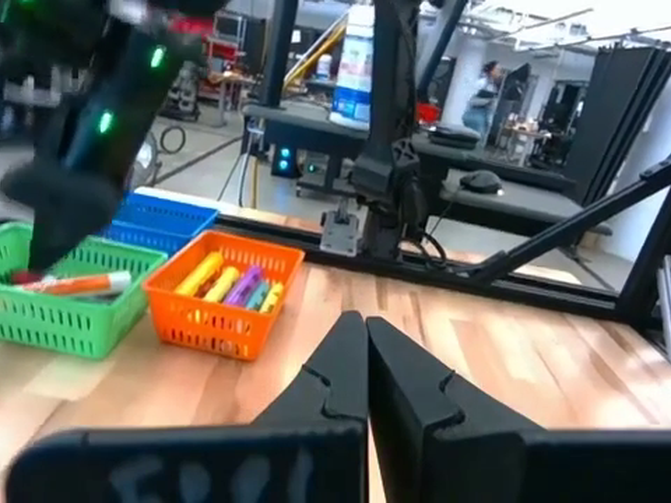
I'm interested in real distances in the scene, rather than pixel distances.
(1) Straight-line distance, pixel x=58, y=312 to pixel x=99, y=407? Reply in plain English.
Solution: Roughly 7.8 centimetres in a straight line.
(2) Given 20 centimetres, is pixel x=99, y=407 nearer the camera than that? (Y/N)
Solution: N.
(3) Which is more close to camera, pixel x=39, y=418 or pixel x=69, y=260? Reply in plain English.
Solution: That would be pixel x=39, y=418.
(4) Can you estimate how far pixel x=513, y=393 is from pixel x=69, y=260? Reply in plain English.
Solution: Looks like 43.7 centimetres.
